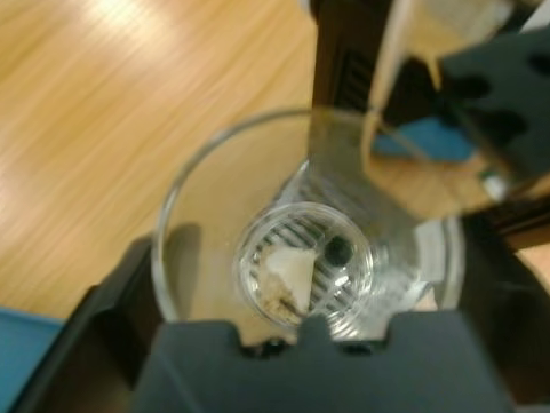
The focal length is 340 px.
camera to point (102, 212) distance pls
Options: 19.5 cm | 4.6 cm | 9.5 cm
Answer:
19.5 cm
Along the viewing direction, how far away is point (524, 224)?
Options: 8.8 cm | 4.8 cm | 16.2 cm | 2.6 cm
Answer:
8.8 cm
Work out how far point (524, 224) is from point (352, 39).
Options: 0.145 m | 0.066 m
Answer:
0.066 m
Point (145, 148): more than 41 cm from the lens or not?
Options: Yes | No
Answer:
No
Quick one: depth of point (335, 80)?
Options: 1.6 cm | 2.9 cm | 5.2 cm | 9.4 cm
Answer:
9.4 cm
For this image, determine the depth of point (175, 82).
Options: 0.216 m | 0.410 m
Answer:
0.216 m
